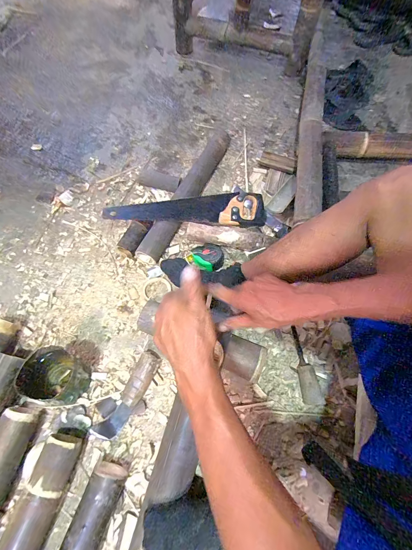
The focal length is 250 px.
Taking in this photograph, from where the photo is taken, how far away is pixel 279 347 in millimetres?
624

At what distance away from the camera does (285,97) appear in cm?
101.3

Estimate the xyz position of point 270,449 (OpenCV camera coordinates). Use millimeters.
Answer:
(134, 364, 530)

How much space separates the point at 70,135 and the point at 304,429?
45.63 inches

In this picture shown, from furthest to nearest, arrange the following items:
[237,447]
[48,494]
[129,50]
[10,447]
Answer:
[129,50]
[10,447]
[48,494]
[237,447]

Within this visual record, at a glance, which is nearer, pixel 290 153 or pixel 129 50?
pixel 290 153

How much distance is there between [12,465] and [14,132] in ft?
3.307

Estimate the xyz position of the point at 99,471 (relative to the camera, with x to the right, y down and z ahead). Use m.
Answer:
(-0.195, 0.359, 0.463)

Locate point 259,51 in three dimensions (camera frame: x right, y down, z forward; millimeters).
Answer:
(220, -911, 1035)

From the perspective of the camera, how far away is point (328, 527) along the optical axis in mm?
471

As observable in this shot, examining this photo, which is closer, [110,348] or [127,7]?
[110,348]

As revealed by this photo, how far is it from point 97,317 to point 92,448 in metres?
0.281

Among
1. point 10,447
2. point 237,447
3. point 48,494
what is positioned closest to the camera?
point 237,447

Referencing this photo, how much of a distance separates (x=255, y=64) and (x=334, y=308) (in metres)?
1.147

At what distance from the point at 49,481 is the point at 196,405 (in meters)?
0.388

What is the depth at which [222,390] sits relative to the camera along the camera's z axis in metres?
0.294

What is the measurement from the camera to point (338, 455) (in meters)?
0.519

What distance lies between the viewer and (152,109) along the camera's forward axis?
3.221 ft

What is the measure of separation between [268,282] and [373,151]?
0.755m

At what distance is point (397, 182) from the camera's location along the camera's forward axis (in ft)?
1.278

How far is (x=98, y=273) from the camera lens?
69.9cm

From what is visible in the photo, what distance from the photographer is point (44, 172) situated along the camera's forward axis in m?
0.850

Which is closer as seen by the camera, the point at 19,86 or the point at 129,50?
the point at 19,86
